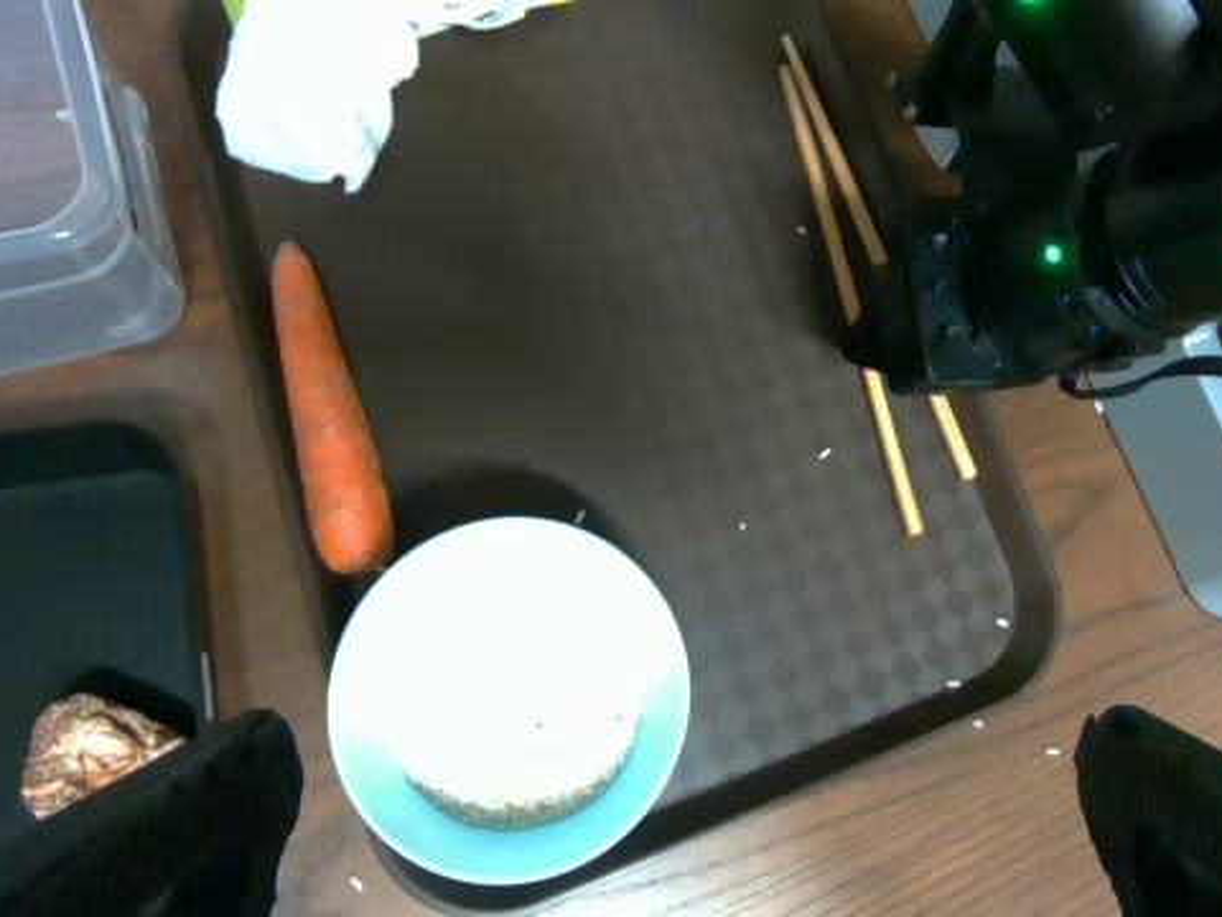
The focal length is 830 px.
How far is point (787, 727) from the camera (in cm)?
34.3
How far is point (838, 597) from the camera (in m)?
0.361
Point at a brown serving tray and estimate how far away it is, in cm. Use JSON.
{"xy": [571, 263], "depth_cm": 36.8}
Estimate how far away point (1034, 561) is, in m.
0.375
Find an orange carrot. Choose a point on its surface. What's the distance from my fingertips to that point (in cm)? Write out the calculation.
Where the fingertips would meet: at (685, 752), depth ≈ 9.5 cm
Orange carrot: at (344, 487), depth ≈ 30.1 cm
Ahead = object depth - fingertip depth = 30.1 - 9.5 = 20.6 cm
Right of the fingertips ≈ -12.6 cm
Down from the fingertips ≈ -2.3 cm
Straight-line distance = √(ahead² + right² + down²) = √(20.6² + (-12.6)² + (-2.3)²) = 24.3 cm
